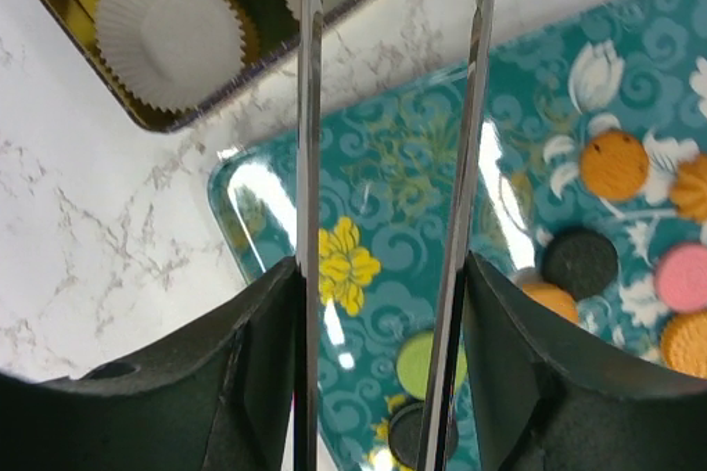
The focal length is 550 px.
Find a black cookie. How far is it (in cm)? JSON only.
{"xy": [580, 261], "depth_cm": 33.0}
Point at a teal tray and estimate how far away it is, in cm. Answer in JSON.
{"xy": [678, 63], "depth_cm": 32.4}
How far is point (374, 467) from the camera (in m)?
0.362
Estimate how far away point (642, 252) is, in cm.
34.5
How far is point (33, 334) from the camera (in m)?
0.330
